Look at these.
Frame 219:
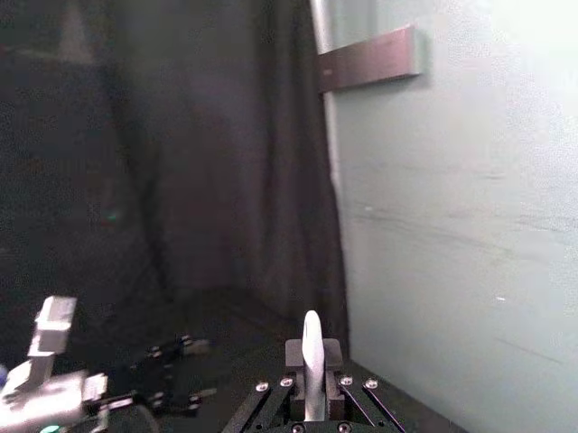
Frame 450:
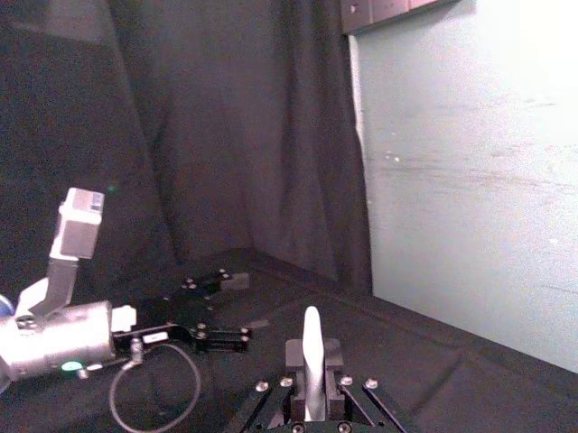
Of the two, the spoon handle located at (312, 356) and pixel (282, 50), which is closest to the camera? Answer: the spoon handle located at (312, 356)
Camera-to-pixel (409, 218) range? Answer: roughly 86.2cm
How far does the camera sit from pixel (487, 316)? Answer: roughly 76.9cm
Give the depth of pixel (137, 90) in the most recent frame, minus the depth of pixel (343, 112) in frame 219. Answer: -17.7cm
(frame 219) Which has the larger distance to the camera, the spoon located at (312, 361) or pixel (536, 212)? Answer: pixel (536, 212)
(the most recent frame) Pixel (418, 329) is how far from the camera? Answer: roughly 48.7cm
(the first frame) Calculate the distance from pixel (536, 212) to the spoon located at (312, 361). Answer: roughly 62.9cm
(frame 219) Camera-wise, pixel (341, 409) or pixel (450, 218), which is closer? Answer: pixel (341, 409)
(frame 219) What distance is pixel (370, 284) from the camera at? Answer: roughly 96.9cm
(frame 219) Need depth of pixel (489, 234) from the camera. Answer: roughly 68.1cm
